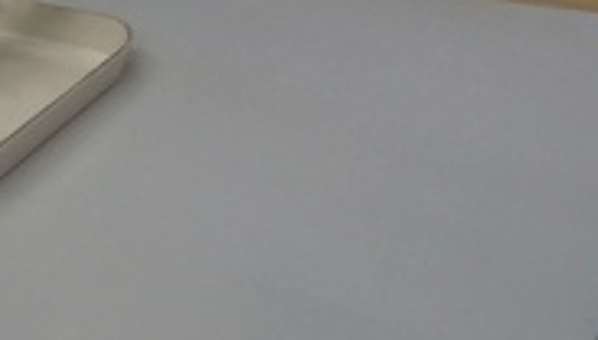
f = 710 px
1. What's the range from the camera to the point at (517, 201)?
That's 26.7 centimeters.
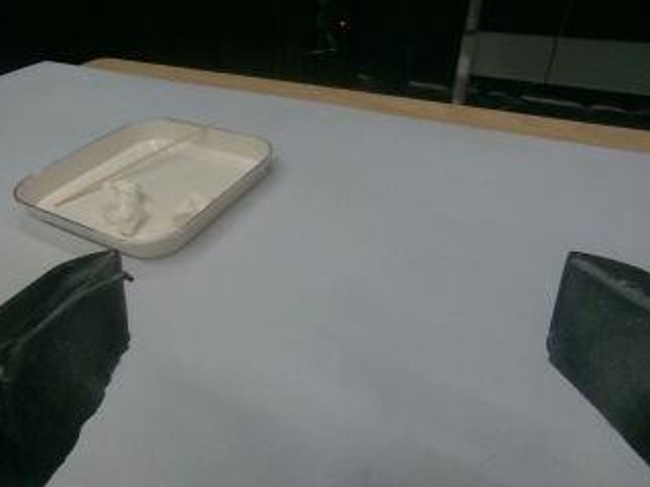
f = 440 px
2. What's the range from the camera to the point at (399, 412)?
That's 18.7 centimeters.
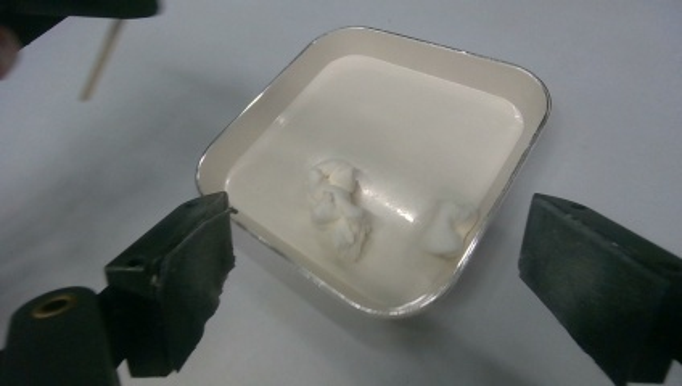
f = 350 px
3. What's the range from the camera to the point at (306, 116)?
That's 22.3 centimeters.
